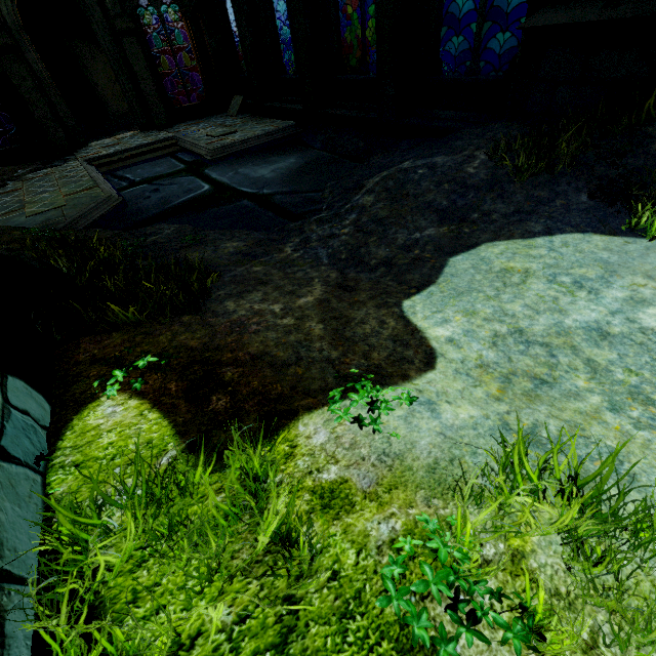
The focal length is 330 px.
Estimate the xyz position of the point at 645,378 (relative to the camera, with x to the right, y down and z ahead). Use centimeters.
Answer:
(237, 38, 245)

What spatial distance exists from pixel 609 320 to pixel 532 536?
2.32 metres

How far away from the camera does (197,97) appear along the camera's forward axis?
2109 cm

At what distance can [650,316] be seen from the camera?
2.88m

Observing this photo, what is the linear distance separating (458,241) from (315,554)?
3967mm

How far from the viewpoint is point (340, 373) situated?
2615 millimetres

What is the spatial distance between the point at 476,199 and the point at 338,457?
434 cm

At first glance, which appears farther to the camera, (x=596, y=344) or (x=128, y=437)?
(x=596, y=344)

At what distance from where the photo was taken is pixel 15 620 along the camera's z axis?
1125mm

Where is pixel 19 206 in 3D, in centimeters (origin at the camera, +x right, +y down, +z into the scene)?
(-705, -278, 751)

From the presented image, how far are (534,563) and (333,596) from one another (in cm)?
90

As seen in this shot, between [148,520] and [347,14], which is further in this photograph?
[347,14]

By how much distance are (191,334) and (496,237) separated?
12.5 ft

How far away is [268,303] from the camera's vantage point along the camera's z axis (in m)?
3.65

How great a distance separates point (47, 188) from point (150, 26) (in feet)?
44.1

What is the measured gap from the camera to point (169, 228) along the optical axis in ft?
21.0

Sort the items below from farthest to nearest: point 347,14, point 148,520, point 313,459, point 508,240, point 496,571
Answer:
point 347,14, point 508,240, point 313,459, point 148,520, point 496,571

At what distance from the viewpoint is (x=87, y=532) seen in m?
1.37

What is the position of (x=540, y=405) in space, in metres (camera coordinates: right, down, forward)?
(1.50, 0.55, 2.31)

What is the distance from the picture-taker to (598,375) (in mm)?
2533

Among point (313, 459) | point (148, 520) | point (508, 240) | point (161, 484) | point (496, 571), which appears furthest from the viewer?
point (508, 240)

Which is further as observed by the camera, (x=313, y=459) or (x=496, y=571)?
(x=313, y=459)

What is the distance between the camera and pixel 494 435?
209 cm
